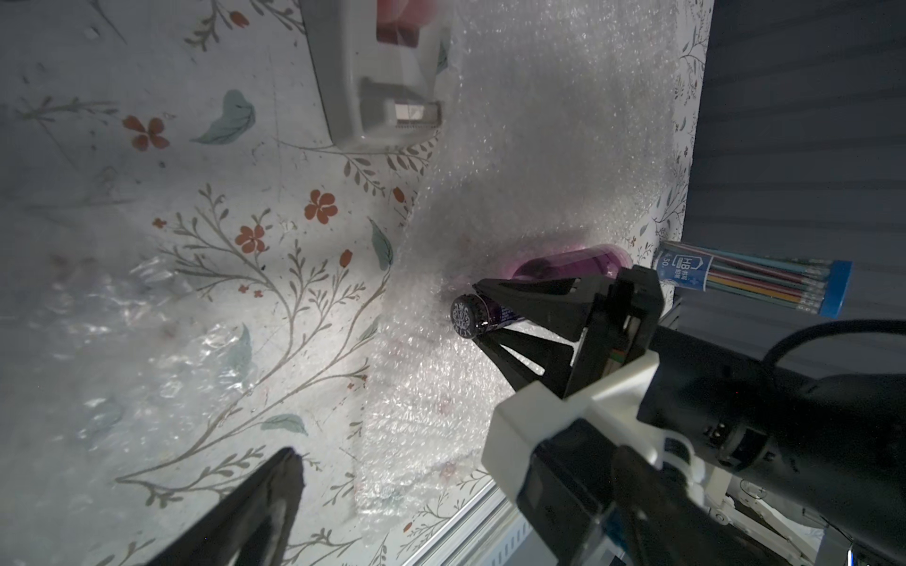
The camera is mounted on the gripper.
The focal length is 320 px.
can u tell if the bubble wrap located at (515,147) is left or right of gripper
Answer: right
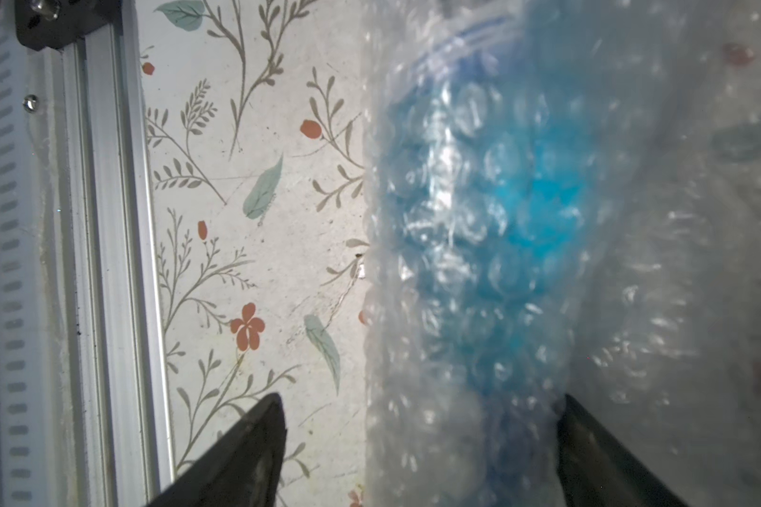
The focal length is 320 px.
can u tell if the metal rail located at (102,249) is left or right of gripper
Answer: left
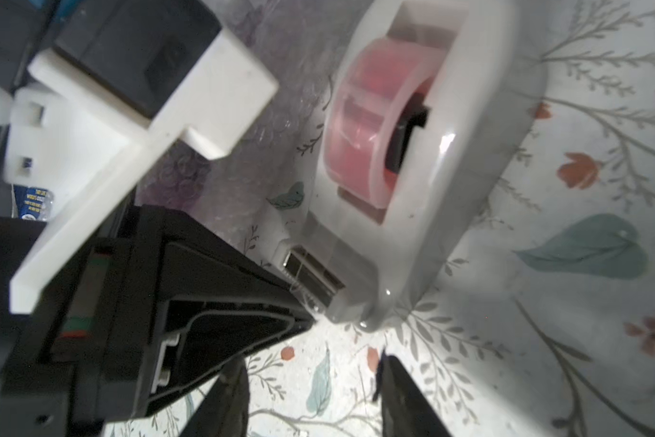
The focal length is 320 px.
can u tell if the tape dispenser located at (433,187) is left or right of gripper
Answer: right
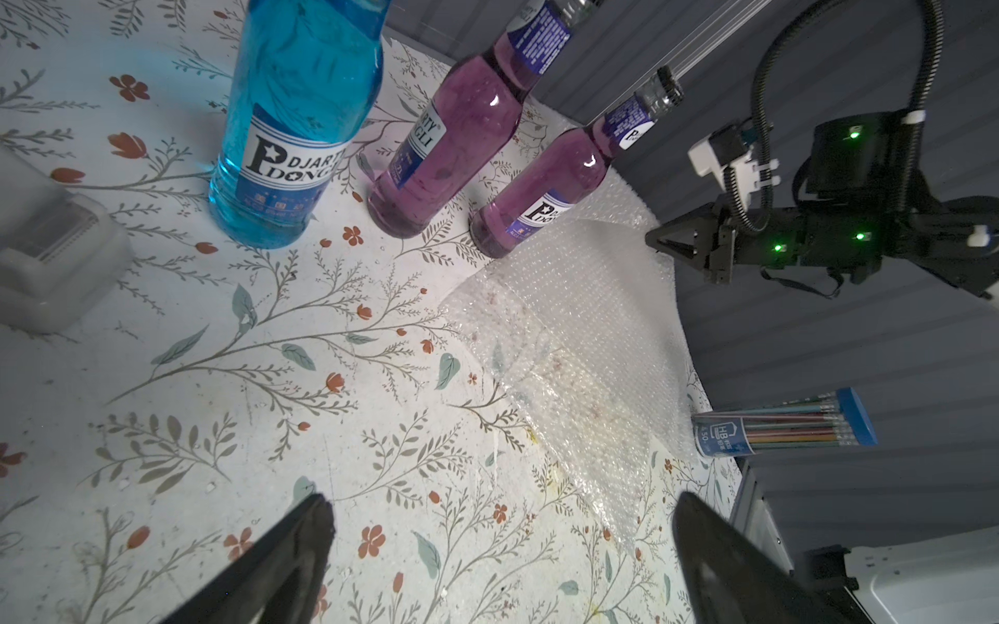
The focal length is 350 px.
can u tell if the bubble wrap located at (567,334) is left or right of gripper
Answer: right
